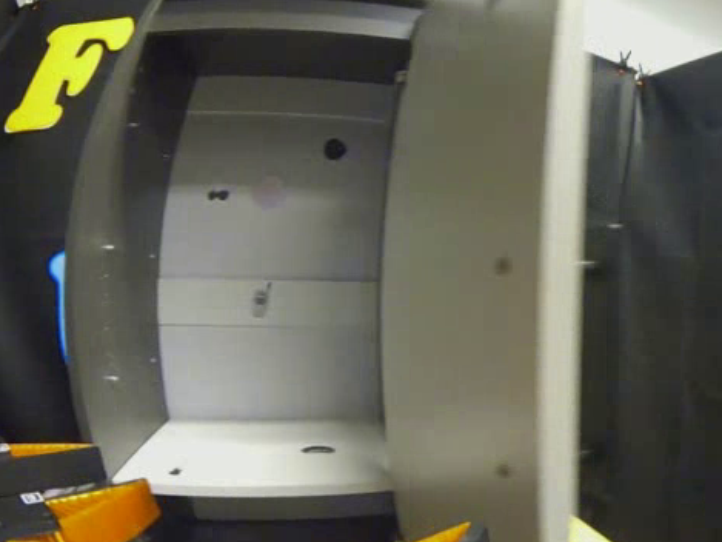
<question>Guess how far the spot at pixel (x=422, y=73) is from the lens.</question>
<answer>17.3 in.</answer>
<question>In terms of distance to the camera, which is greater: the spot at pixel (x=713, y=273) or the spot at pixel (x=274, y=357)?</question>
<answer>The spot at pixel (x=713, y=273).</answer>
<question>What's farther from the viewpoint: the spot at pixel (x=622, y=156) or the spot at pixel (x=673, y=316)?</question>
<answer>The spot at pixel (x=622, y=156).</answer>
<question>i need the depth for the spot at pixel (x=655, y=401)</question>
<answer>40.9 in.</answer>
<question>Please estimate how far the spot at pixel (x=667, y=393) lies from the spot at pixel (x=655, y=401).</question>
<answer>2.0 in.</answer>
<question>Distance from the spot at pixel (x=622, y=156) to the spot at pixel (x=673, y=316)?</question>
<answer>21.6 in.</answer>
